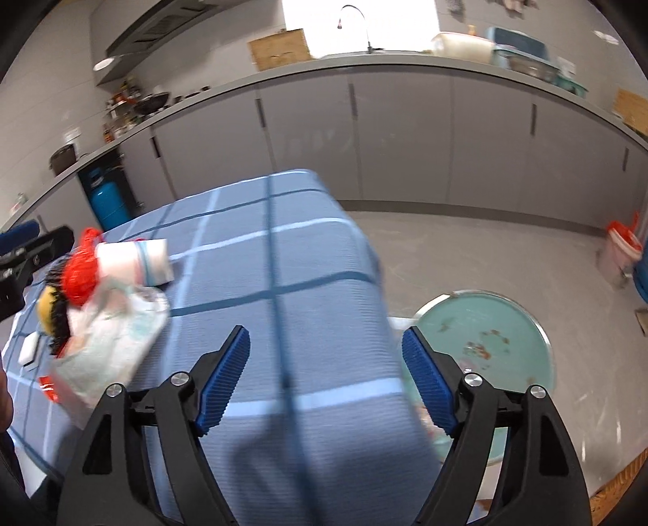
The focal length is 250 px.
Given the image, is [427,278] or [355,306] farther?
[427,278]

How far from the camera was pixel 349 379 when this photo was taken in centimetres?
14.7

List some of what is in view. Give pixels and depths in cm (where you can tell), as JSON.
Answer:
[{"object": "paper cup", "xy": [138, 261], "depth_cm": 21.2}, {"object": "green round bin", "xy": [486, 340], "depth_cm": 32.3}, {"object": "small white block", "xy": [29, 350]}, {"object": "blue checked tablecloth", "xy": [284, 283], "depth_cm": 22.7}]

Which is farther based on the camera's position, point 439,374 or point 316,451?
point 316,451

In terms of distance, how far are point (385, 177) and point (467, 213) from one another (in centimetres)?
45.2

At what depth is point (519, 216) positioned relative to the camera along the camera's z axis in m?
0.98

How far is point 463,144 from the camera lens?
2.848 ft

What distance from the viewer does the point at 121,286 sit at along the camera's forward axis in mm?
189

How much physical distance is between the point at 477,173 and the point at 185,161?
1582mm

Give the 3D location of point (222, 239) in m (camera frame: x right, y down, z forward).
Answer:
(-0.132, -0.035, 0.304)

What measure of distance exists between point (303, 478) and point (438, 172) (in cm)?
116.9

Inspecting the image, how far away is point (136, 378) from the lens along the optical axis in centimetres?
15.8

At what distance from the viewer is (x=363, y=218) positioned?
3.974 feet

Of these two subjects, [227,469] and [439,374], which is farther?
[227,469]

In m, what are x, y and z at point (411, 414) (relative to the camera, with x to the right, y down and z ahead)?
(0.053, 0.091, 0.127)

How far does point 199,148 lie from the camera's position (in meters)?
1.17

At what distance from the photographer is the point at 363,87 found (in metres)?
0.82

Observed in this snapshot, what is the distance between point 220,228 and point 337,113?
875 mm
